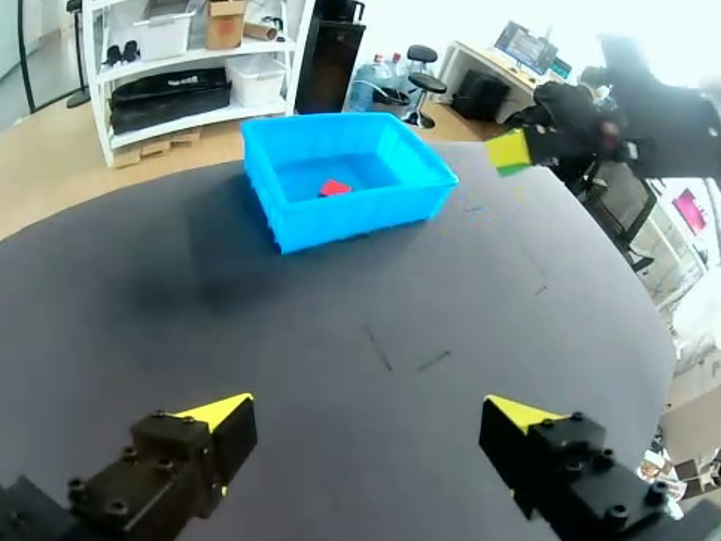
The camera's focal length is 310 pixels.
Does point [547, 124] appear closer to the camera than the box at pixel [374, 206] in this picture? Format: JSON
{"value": false}

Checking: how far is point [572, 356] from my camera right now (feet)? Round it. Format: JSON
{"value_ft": 1}

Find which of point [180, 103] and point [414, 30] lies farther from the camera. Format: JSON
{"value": "point [414, 30]"}

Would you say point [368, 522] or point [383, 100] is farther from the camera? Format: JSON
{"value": "point [383, 100]"}

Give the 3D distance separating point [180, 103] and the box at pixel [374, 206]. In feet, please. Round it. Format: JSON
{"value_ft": 5}

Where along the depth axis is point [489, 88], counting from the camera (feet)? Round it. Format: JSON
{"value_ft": 8}

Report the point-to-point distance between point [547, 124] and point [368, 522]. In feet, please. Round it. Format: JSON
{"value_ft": 6}

